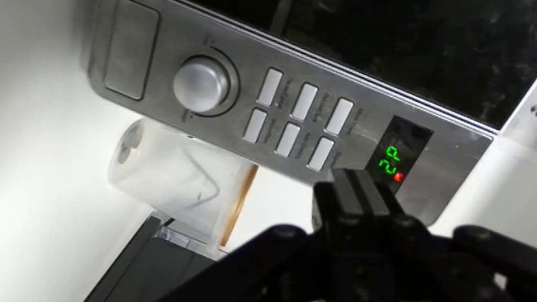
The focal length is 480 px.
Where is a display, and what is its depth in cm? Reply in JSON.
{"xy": [406, 144], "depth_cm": 26.7}
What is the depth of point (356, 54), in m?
0.25
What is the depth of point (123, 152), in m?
0.46
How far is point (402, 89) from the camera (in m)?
0.26
